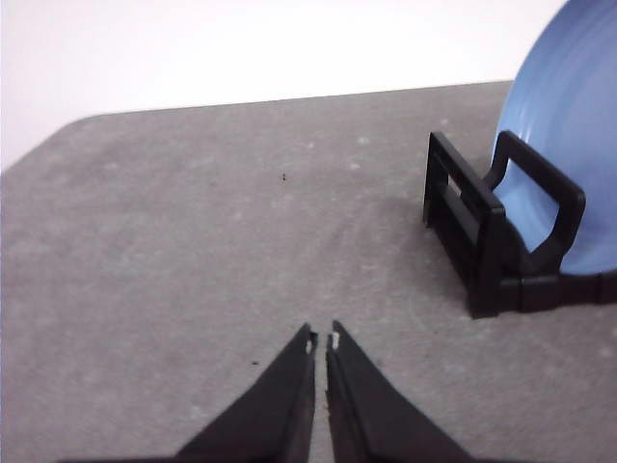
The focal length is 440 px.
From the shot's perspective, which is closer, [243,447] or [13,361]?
[243,447]

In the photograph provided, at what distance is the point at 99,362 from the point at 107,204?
8.60 inches

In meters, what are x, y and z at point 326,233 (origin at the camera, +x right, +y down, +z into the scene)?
(0.005, 0.003, 0.371)

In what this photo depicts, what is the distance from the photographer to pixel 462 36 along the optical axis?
65.7 cm

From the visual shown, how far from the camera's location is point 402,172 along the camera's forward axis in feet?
1.50

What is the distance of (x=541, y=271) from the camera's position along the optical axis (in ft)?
0.88

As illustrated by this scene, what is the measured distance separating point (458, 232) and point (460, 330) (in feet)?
0.23

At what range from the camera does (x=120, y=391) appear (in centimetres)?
25.1

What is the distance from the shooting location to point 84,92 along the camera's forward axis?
27.28 inches

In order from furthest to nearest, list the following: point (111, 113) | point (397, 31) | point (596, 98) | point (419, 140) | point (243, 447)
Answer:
point (111, 113)
point (397, 31)
point (419, 140)
point (596, 98)
point (243, 447)

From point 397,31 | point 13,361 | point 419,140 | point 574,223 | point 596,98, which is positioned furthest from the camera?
point 397,31

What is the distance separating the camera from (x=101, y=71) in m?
0.68

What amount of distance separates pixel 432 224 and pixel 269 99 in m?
0.43

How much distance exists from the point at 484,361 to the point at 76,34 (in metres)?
0.71

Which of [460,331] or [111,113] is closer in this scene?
[460,331]

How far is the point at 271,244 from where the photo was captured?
363 millimetres

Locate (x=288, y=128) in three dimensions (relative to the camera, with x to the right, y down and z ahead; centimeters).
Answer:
(-4.3, -13.8, 59.2)

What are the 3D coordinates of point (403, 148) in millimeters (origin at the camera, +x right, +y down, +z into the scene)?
(96, -96, 509)

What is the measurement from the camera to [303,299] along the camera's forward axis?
0.997 ft

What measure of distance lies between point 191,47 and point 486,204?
1.870 ft

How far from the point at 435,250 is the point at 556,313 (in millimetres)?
94

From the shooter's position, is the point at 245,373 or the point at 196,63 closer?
the point at 245,373

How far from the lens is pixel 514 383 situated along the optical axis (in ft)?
0.77
